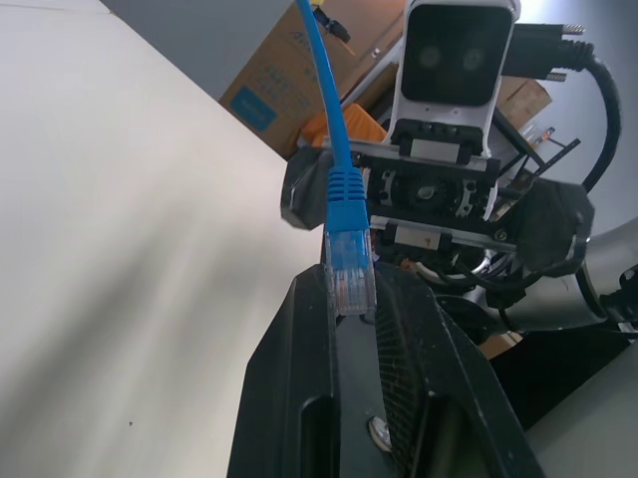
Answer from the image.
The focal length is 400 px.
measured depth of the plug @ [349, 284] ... 9.0 cm.
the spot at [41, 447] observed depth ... 15.9 cm.
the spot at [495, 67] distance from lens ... 15.7 cm.
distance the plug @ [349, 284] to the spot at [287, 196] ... 6.5 cm.
